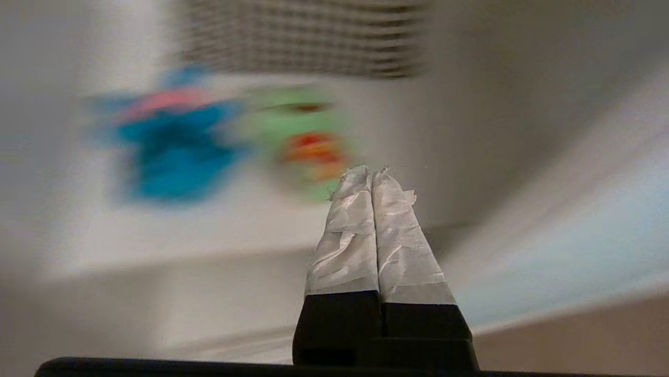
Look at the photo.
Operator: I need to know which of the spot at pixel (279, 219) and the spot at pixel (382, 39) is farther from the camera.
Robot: the spot at pixel (382, 39)
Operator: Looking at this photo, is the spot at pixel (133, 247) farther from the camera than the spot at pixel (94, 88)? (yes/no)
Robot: no
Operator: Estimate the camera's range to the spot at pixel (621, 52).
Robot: 504 millimeters
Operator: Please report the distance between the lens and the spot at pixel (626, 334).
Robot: 1040 millimeters
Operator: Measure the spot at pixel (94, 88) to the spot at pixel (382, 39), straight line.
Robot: 443 millimeters
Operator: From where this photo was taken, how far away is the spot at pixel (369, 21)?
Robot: 555 millimeters
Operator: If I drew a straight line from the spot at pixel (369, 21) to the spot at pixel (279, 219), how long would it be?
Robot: 362 millimeters
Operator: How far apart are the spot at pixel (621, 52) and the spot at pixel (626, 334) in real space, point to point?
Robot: 962 millimeters
